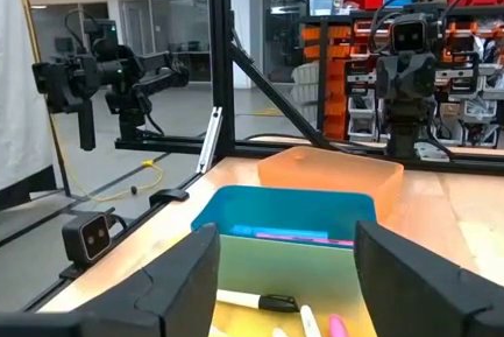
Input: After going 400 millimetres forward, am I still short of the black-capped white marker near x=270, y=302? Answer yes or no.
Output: no
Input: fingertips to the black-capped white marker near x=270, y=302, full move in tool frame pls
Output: 10 millimetres to the right, 177 millimetres down, 182 millimetres forward
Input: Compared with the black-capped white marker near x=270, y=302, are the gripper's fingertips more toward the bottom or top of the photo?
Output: top
